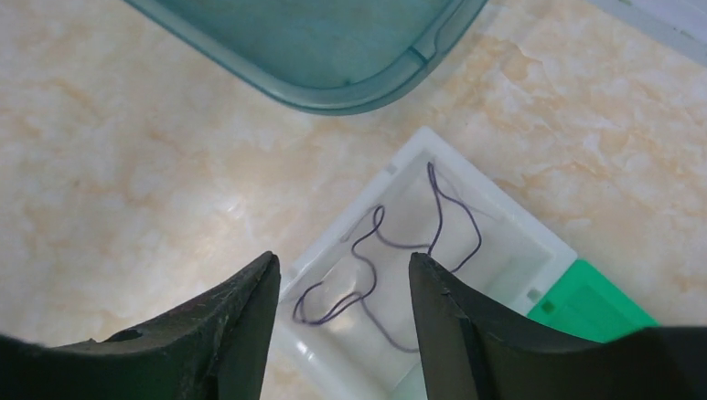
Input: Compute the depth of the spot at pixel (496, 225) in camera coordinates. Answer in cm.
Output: 25cm
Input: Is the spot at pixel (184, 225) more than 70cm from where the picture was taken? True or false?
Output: false
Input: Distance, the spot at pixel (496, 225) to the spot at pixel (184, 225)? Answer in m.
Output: 0.25m
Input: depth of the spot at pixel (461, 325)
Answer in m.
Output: 0.08m
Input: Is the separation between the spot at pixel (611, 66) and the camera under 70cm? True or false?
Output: true
